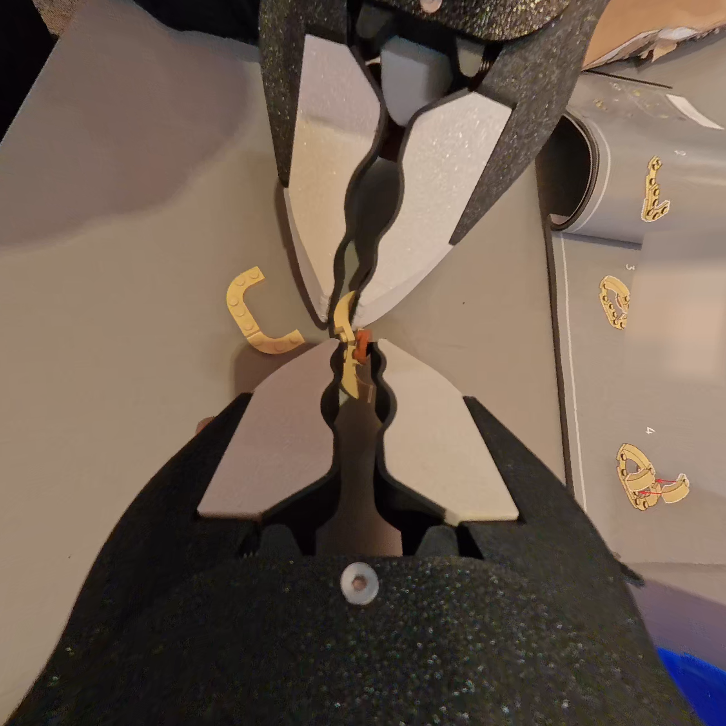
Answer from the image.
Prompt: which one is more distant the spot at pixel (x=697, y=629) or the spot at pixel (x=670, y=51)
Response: The spot at pixel (x=670, y=51).

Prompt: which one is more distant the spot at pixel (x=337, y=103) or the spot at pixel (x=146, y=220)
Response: The spot at pixel (x=146, y=220).

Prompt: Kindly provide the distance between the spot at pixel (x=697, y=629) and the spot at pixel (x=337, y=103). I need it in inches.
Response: 11.1 inches.

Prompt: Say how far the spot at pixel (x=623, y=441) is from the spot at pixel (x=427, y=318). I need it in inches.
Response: 5.0 inches.

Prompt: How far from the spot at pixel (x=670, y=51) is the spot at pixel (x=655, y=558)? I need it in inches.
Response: 15.2 inches.

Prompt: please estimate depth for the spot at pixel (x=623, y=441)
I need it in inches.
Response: 6.9 inches.

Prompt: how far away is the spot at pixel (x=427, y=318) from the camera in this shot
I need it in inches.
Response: 6.9 inches.

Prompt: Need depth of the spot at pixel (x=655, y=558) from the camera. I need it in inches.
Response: 6.3 inches.

